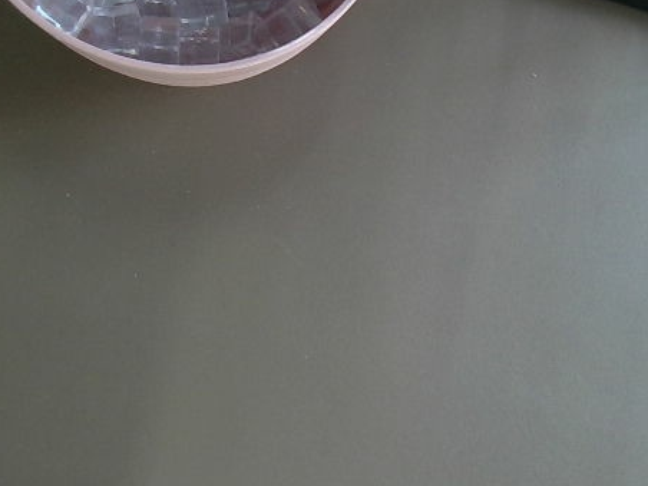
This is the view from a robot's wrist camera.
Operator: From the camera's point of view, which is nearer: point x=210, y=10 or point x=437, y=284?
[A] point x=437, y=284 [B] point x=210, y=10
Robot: [B]
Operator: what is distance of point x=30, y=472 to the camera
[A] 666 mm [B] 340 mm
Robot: [B]
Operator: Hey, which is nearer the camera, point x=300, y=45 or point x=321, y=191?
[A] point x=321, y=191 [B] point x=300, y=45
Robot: [B]
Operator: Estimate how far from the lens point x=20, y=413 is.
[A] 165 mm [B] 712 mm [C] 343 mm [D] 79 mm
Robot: [C]
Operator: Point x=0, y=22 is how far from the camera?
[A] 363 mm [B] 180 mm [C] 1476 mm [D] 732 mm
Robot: [A]
